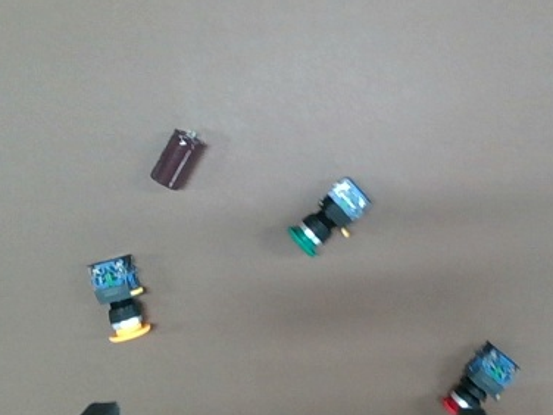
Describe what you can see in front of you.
Several small electrical parts are spread out on a plain greyish-beige surface. There are three push-button switches with green, yellow and red caps and blue-and-black bodies, along with a dark brown cylinder. A dark object is partly visible at the bottom edge.

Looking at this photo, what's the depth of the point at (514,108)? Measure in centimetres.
52.6

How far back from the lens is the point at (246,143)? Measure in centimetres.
55.2

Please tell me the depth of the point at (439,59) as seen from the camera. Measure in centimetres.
52.7

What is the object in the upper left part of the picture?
It is a dark brown cylinder that looks like an electrolytic capacitor.

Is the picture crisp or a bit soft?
A bit soft and slightly blurry

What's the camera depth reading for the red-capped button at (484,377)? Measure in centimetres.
52.9

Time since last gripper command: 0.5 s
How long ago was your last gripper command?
0.5 s

